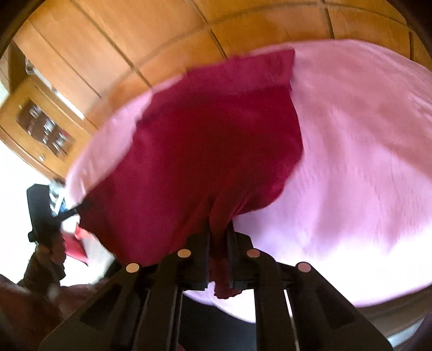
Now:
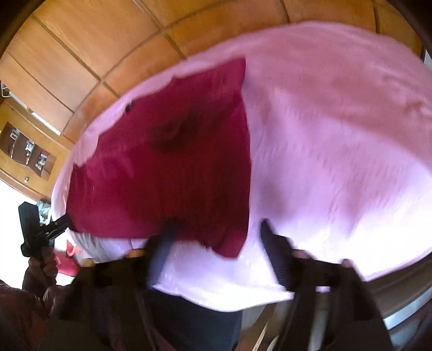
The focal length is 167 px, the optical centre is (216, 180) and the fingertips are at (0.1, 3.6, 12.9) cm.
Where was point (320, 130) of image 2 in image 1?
[373, 157]
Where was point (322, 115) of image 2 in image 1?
[374, 141]
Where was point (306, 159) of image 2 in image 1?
[360, 182]
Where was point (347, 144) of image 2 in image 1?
[393, 173]
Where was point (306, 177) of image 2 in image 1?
[360, 200]
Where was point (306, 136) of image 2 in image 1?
[360, 160]
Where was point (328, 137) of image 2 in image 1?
[379, 165]
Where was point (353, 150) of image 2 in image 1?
[397, 179]
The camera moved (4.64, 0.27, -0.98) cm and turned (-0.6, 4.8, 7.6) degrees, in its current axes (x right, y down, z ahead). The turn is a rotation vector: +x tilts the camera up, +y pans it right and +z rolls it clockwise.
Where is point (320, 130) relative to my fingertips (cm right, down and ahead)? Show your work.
Same point in image 1: (373, 157)
Lens distortion: too large to triangulate
Estimated depth ≈ 14.0 cm
Right of the camera ≈ 10.6 cm
Down from the camera ≈ -5.1 cm
Offset = (right, down, depth) - fingertips = (10.6, -5.1, 14.0) - (0.1, 3.6, 12.9) = (10.5, -8.7, 1.1) cm
Is that point where the fingertips would close? no
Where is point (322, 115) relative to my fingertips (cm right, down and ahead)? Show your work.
Same point in image 1: (374, 141)
Lens distortion: too large to triangulate
Estimated depth ≈ 14.5 cm
Right of the camera ≈ 11.6 cm
Down from the camera ≈ -7.1 cm
Offset = (right, down, depth) - fingertips = (11.6, -7.1, 14.5) - (0.1, 3.6, 12.9) = (11.5, -10.7, 1.6) cm
Is that point where the fingertips would close? no
